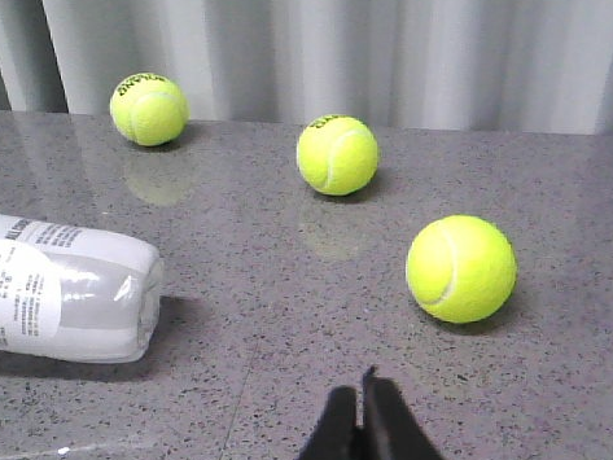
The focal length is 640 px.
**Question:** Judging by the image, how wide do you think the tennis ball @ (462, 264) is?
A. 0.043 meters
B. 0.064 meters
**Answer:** B

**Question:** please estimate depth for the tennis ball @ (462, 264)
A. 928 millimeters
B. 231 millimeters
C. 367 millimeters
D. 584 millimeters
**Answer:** C

